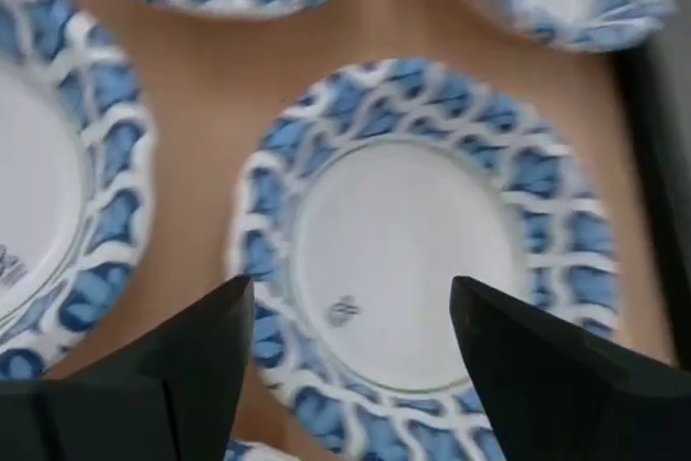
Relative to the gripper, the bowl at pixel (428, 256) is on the right.
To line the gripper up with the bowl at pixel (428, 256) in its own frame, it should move 5.5 cm right and 3.8 cm down.
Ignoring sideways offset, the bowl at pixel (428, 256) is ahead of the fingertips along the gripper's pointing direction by 11.2 cm.
